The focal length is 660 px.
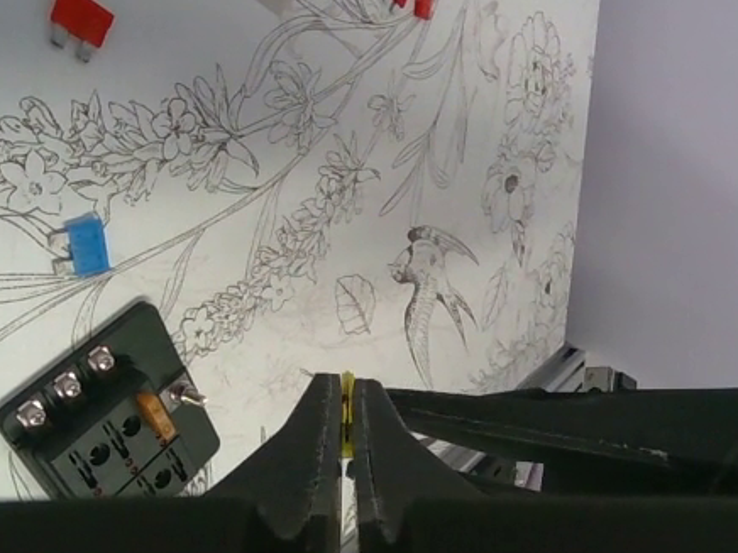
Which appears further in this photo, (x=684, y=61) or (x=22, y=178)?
(x=684, y=61)

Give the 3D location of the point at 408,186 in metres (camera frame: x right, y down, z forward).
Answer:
(0.024, -0.054, 0.404)

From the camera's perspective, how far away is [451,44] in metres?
0.416

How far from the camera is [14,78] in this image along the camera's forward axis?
20.6 cm

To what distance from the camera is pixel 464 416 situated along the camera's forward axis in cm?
15.0

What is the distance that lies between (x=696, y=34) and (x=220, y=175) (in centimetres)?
51.1

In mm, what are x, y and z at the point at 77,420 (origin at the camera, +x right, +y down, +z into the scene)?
(-102, 50, 227)

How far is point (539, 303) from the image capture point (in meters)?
0.628

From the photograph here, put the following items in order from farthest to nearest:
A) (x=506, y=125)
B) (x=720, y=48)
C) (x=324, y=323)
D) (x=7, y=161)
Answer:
(x=720, y=48) > (x=506, y=125) > (x=324, y=323) > (x=7, y=161)

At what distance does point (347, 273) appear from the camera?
36.9 centimetres

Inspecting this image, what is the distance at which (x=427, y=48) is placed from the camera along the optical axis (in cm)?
39.5

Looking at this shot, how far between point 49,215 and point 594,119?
567 millimetres

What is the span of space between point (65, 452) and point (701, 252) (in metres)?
0.607

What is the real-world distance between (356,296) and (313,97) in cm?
11.6

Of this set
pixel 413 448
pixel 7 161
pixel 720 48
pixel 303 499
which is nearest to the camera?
pixel 303 499

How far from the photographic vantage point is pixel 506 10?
0.470m

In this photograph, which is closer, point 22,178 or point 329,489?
point 329,489

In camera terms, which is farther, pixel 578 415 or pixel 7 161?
pixel 7 161

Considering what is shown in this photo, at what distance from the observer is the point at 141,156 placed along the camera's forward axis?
0.814ft

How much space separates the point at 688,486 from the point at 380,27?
27.9cm

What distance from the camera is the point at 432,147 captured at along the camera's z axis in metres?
0.421

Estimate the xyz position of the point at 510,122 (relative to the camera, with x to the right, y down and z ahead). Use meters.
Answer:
(0.106, -0.116, 0.507)
